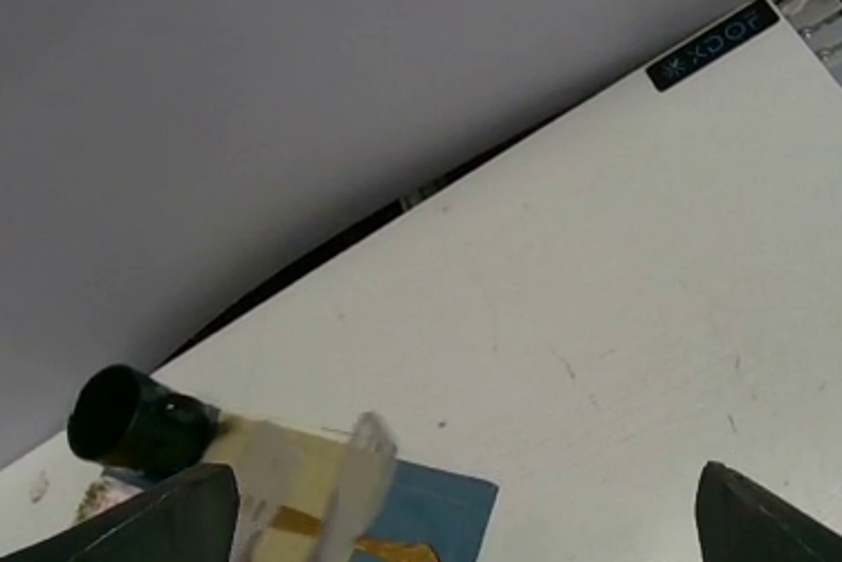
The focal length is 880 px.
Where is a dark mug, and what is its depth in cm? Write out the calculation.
Location: (133, 423)
Edge pixels: (122, 467), (161, 384)
Apparent size = sqrt((161 - 122)^2 + (467 - 384)^2) = 92 px
Actual size: about 8.0 cm
Distance = focal length * actual size / apparent size = 880 * 8.0 / 92 = 76.5 cm
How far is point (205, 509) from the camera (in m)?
0.137
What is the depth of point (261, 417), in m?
0.795
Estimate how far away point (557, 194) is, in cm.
74.1
